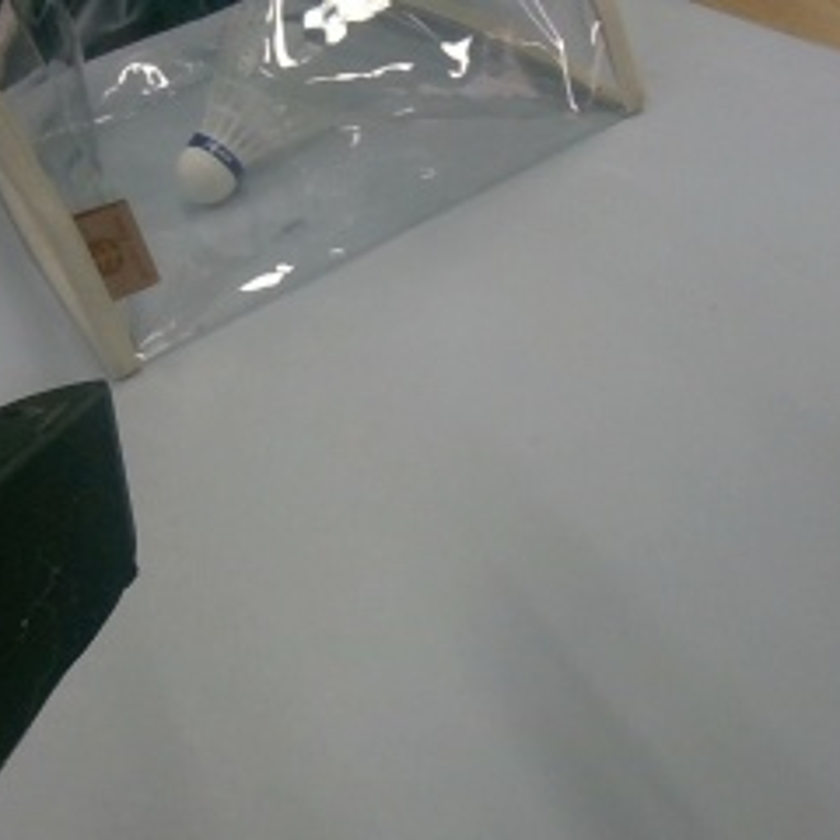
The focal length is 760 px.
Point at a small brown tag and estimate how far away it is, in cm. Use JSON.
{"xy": [110, 225], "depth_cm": 24.1}
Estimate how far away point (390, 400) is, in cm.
24.6
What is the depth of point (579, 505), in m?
0.21
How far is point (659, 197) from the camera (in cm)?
29.4
